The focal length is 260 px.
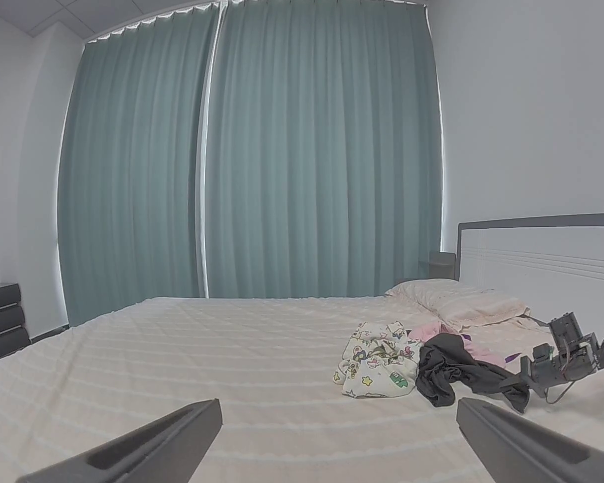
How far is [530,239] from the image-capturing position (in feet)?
2.775

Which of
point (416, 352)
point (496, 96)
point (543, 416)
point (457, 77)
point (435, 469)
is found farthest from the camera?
point (457, 77)

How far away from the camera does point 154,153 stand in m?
1.933

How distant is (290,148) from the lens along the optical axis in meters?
1.867

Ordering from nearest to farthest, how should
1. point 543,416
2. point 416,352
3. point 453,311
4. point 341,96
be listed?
point 543,416
point 416,352
point 453,311
point 341,96

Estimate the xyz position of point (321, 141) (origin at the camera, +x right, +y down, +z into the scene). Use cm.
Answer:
(13.1, -73.7, 185.1)

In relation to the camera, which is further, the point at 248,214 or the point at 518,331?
the point at 248,214

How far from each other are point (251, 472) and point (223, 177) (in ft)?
6.115

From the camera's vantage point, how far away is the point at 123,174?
1.954 m

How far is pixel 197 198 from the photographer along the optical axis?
1.889 meters

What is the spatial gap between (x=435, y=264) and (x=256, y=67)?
2030 millimetres

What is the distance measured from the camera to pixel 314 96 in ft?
6.069

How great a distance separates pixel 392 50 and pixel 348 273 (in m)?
1.854

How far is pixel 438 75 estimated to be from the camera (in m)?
1.742

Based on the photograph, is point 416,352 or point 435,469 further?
point 416,352

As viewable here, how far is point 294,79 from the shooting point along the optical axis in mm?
1859

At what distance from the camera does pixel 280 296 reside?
1882mm

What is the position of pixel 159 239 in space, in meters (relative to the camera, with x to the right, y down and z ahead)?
(-1.117, -0.042, 1.934)

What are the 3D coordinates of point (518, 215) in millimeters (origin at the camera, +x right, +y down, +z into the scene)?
(988, -155, 953)

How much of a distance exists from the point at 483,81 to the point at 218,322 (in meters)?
1.912

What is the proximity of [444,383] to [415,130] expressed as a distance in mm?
1864

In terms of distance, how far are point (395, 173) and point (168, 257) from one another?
6.020ft

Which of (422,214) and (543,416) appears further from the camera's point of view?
(422,214)
